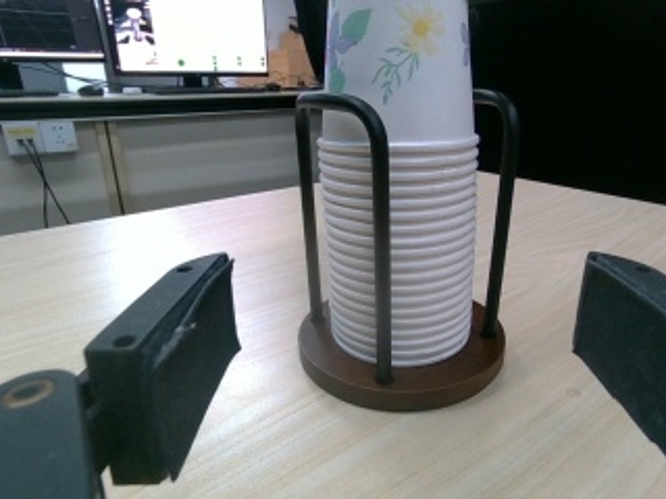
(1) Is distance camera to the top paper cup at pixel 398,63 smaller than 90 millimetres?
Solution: Nope
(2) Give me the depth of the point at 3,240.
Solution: About 425 millimetres
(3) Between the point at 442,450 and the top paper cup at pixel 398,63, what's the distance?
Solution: About 149 millimetres
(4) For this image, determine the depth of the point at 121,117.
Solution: About 1371 millimetres
